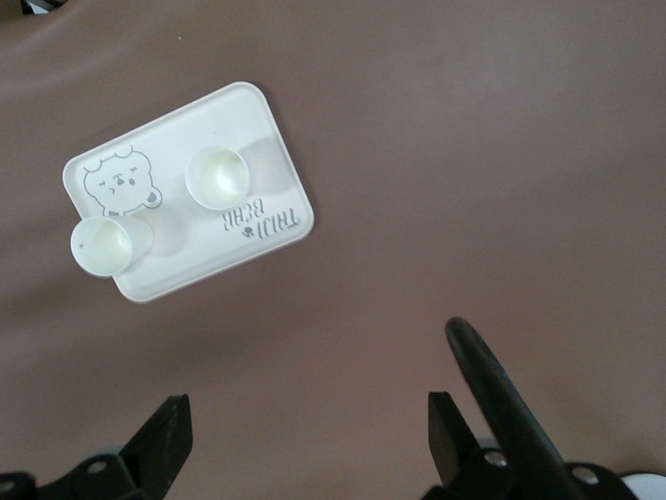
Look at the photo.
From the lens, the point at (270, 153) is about 54 centimeters away.
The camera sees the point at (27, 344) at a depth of 62 centimeters.
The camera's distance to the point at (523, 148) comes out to 52 centimeters.
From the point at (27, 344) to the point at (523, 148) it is 78 centimeters.
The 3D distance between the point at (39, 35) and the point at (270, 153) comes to 34 centimeters.
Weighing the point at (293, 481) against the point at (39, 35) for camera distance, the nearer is the point at (39, 35).
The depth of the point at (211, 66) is 52 centimeters.
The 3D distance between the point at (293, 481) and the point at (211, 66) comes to 63 centimeters.
